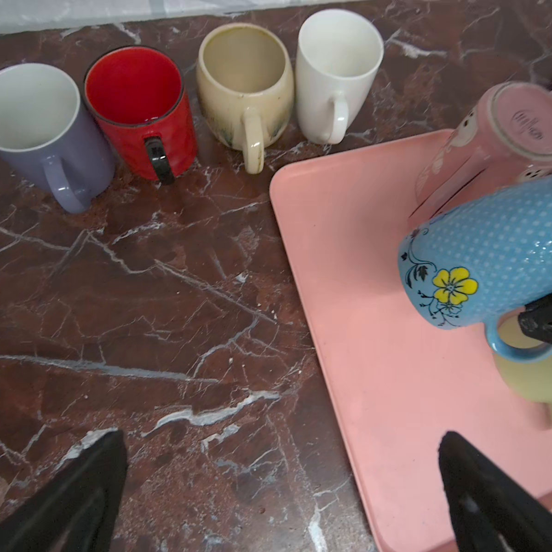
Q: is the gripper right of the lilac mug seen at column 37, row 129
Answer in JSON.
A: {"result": true}
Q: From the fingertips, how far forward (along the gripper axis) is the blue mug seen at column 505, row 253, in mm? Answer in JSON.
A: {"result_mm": 109}
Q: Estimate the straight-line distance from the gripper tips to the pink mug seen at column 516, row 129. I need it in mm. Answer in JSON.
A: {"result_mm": 309}
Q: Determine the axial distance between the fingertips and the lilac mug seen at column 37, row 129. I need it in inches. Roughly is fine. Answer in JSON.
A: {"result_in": 11}
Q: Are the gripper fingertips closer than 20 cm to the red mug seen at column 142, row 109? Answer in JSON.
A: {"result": false}
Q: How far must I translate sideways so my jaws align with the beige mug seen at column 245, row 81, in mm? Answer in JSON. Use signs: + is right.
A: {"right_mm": -40}
